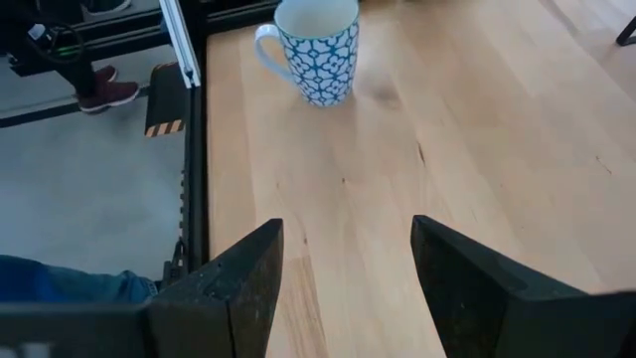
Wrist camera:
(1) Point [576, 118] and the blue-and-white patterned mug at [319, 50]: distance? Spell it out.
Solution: Two hundred eighty-three millimetres.
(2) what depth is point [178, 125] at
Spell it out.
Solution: Four hundred seven millimetres.
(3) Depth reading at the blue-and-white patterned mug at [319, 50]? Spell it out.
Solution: Three hundred three millimetres.
